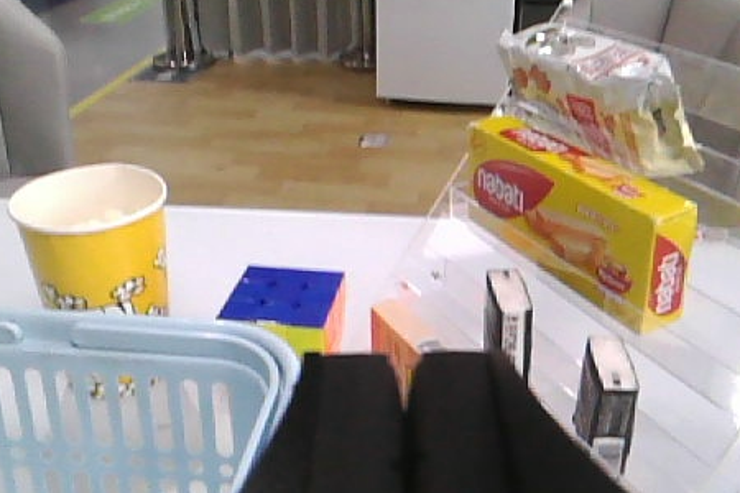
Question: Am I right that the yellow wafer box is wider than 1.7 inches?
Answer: Yes

